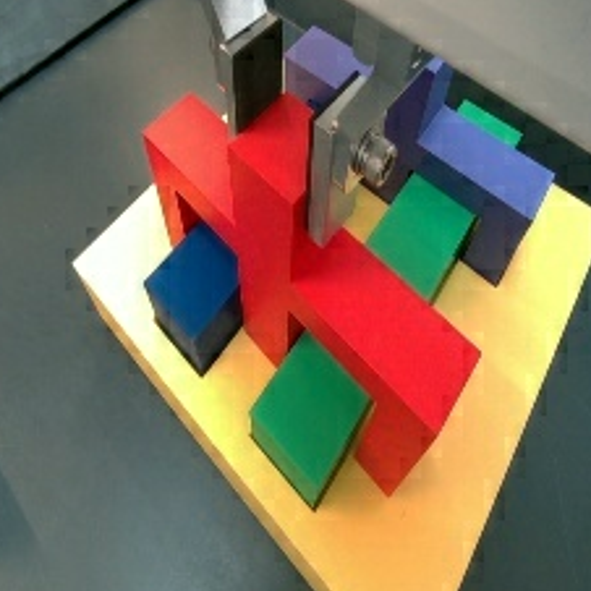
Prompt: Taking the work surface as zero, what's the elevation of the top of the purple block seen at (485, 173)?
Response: 9.6cm

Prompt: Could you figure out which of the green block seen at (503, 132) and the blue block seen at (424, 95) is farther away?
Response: The green block

